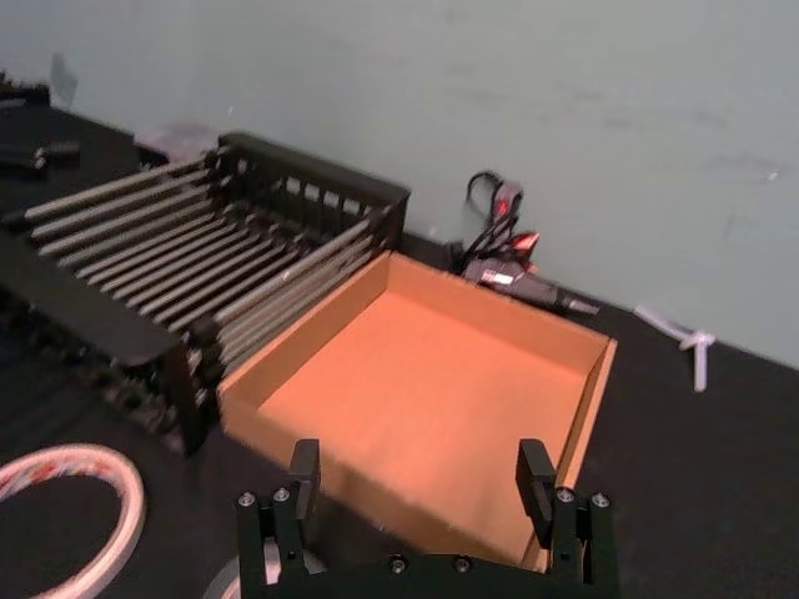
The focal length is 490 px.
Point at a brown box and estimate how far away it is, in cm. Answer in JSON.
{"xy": [417, 373], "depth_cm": 37.2}
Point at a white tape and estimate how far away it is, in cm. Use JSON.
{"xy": [101, 462], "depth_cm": 27.5}
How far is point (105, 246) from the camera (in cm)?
41.3
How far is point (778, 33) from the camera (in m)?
0.326
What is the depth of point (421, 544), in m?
0.261
